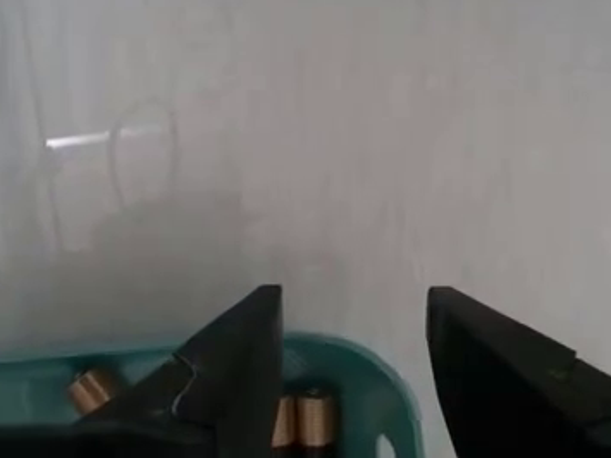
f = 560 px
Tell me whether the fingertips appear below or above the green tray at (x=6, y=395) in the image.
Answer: above
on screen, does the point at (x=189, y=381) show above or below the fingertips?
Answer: below
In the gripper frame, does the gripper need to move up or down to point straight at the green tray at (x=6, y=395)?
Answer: down
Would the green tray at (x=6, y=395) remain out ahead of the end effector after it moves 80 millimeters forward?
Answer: no
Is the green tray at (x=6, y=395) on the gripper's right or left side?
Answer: left
